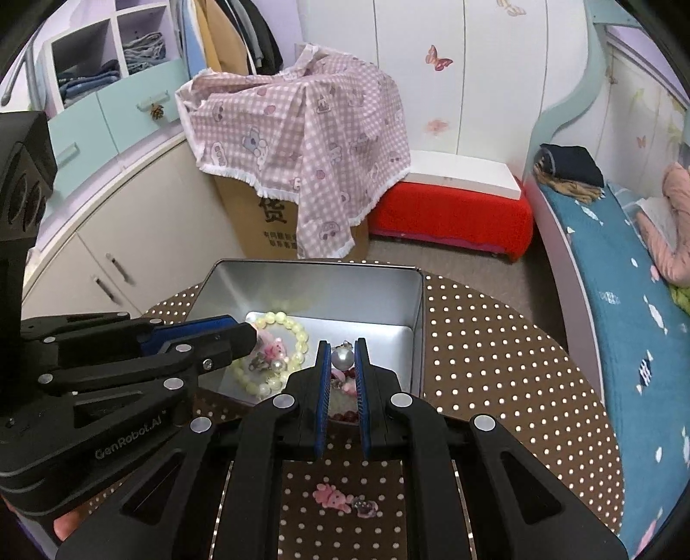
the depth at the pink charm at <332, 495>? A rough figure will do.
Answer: 126 millimeters
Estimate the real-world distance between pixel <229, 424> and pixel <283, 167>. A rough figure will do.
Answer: 660 millimeters
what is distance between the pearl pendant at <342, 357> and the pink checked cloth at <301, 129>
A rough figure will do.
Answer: 602 millimeters
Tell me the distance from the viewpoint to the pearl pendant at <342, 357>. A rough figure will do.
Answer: 125 millimeters
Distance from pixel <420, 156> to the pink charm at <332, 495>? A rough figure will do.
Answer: 1295 millimeters
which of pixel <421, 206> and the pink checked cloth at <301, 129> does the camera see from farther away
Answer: pixel <421, 206>
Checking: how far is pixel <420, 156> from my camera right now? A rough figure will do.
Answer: 1116 millimeters
